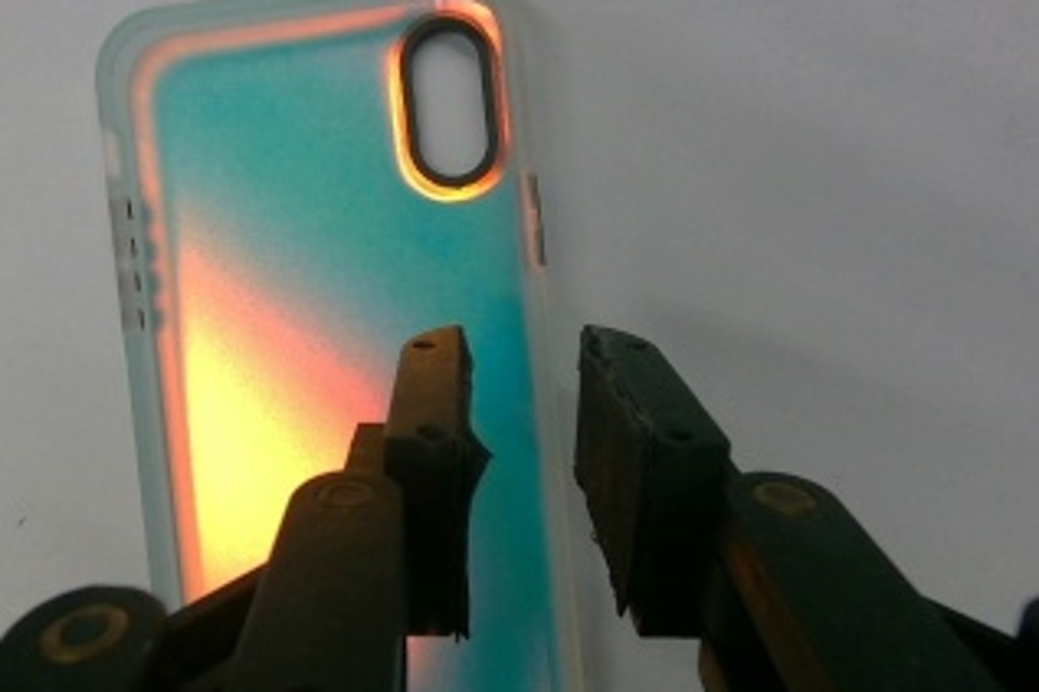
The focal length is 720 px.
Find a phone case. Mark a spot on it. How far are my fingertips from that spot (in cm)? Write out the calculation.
Where the fingertips would meet: at (517, 381), depth ≈ 11.2 cm
Phone case: at (309, 250), depth ≈ 13.0 cm
Forward = object depth - fingertip depth = 13.0 - 11.2 = 1.8 cm
Right of the fingertips ≈ -3.6 cm
Down from the fingertips ≈ -2.3 cm
Distance = √(forward² + right² + down²) = √(1.8² + (-3.6)² + (-2.3)²) = 4.6 cm
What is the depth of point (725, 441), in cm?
7.1
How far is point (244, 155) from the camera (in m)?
0.13
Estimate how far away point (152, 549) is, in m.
0.13
